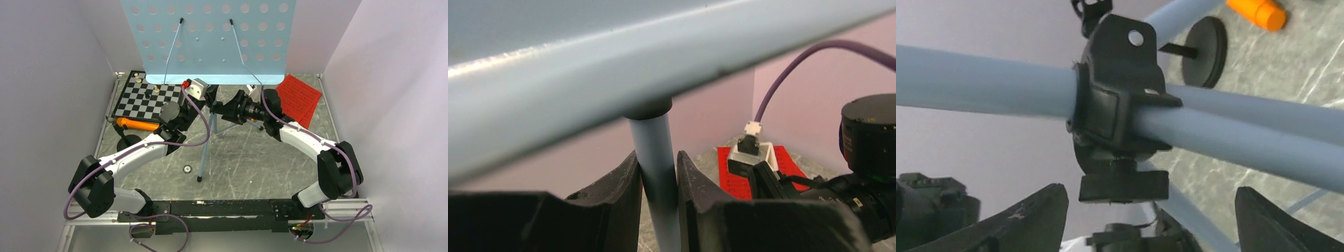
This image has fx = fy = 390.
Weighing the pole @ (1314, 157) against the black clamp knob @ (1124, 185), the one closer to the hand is the black clamp knob.
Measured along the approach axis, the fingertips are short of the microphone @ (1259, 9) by 305 millimeters.
